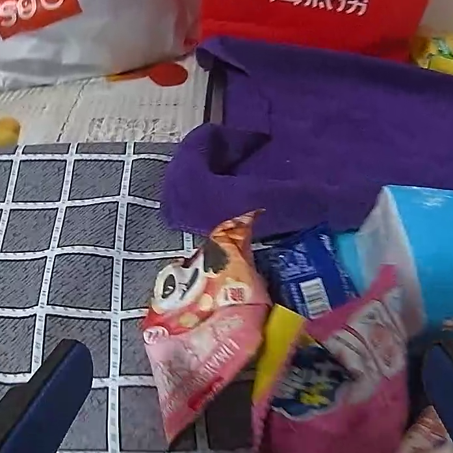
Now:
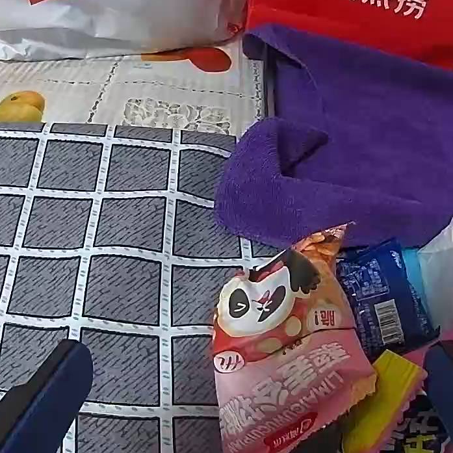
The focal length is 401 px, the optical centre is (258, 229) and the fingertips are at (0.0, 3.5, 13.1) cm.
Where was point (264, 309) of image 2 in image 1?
[185, 289]
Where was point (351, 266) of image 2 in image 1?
[280, 250]
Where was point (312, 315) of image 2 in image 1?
[222, 292]
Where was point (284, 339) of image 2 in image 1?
[199, 314]
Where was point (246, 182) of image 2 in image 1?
[182, 182]
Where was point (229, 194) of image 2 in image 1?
[171, 194]
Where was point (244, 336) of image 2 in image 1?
[166, 313]
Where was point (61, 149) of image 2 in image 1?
[31, 167]
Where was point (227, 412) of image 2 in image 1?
[157, 379]
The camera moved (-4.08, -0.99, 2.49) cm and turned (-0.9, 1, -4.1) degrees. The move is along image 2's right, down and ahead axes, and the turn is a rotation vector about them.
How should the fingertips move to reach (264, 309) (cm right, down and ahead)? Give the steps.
Match in image 1: (185, 289)
Lens distortion: small
Without the rotation = (185, 289) rotated by (0.9, -1, 4.1) degrees = (174, 277)
Disparity in x = 174 - 264 = -90 px
Pixels from centre = 174 - 258 = -84 px
Depth = (focal length * move right - pixels from centre * move ahead) / disparity = (401 * (-4.08) - (-84) * 2.49) / (-90) = (-1636.08 - (-209.16)) / (-90) = -1426.92 / (-90) = 15.9 cm
Right of the camera = (x - centre x) * depth / focal length = (264 - 258) * 15.9 / 401 = 0.2 cm
Down from the camera = (y - centre y) * depth / focal length = (309 - 229) * 15.9 / 401 = 3.2 cm
From the fingertips = (right, down, depth) - fingertips = (0.2, 3.2, 15.9) - (0.0, 3.5, 13.1) = (0.2, -0.3, 2.8) cm
If I closed now, would that point be between the fingertips? no
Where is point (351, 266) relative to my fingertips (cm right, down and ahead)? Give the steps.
Match in image 1: (280, 250)
Lens distortion: small
Without the rotation = (280, 250) rotated by (0.9, -1, 4.1) degrees = (272, 245)
Disparity in x = 272 - 351 = -79 px
Pixels from centre = 272 - 258 = 14 px
Depth = (focal length * move right - pixels from centre * move ahead) / disparity = (401 * (-4.08) - 14 * 2.49) / (-79) = (-1636.08 - 34.86) / (-79) = -1670.94 / (-79) = 21.2 cm
Right of the camera = (x - centre x) * depth / focal length = (351 - 258) * 21.2 / 401 = 4.9 cm
Down from the camera = (y - centre y) * depth / focal length = (266 - 229) * 21.2 / 401 = 2.0 cm
From the fingertips = (right, down, depth) - fingertips = (4.9, 2.0, 21.2) - (0.0, 3.5, 13.1) = (4.9, -1.5, 8.1) cm
If I closed now, would that point be between the fingertips? no
